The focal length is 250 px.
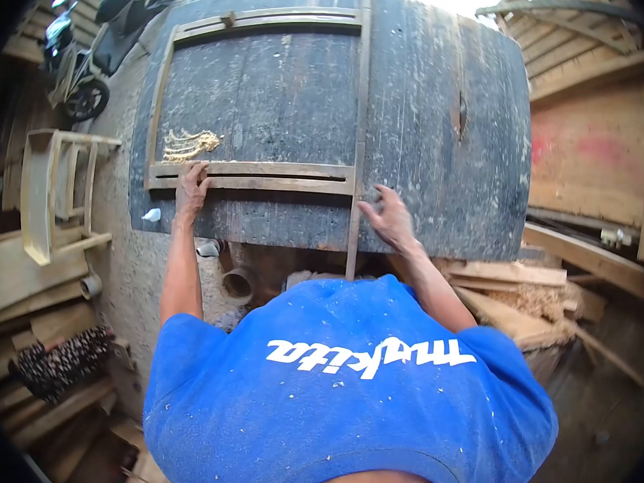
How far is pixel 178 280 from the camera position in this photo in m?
0.40

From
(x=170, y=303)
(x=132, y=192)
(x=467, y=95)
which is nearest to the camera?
(x=170, y=303)

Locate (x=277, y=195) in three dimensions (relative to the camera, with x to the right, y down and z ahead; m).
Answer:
(-0.112, -0.114, 0.610)

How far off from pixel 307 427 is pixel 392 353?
114 millimetres

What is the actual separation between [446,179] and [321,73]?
17.35 inches

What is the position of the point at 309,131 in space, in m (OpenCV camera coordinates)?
(-0.033, -0.275, 0.577)

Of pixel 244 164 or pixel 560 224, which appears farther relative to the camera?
pixel 560 224

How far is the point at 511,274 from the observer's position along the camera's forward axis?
1075mm

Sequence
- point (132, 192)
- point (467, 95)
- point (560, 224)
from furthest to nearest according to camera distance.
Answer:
1. point (560, 224)
2. point (132, 192)
3. point (467, 95)

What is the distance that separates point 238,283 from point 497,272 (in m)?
1.50

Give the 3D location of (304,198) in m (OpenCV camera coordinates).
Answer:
(-0.043, -0.108, 0.615)

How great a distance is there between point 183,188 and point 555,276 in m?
1.58

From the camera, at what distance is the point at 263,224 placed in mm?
632

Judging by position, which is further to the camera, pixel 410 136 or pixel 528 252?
pixel 528 252

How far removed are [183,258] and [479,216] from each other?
75.8cm

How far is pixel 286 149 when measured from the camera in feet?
1.93

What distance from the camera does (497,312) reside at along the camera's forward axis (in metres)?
1.00

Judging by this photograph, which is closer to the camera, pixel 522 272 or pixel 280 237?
pixel 280 237

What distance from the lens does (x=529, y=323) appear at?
83.1 cm

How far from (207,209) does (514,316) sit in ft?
4.65

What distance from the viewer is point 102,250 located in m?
1.48

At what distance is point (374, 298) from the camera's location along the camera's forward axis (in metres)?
0.34

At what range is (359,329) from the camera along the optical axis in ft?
1.01
